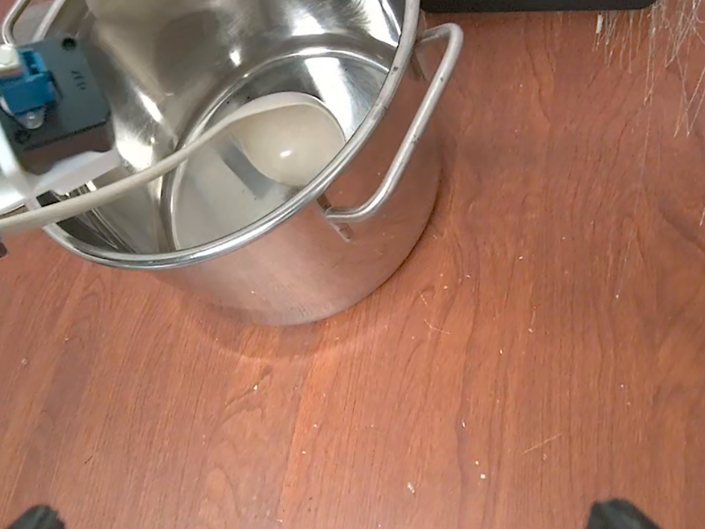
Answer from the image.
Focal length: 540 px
depth of the surface at (8, 457)
Answer in mm. Return JSON. Answer: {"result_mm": 442}
depth of the surface at (605, 83)
Answer in mm. Return JSON. Answer: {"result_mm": 407}
depth of the pot @ (302, 271)
Answer in mm. Return JSON. Answer: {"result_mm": 315}
depth of the surface at (136, 351)
Answer in mm. Return JSON. Answer: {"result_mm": 443}
depth of the surface at (548, 517)
Answer in mm. Return JSON. Answer: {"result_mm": 335}
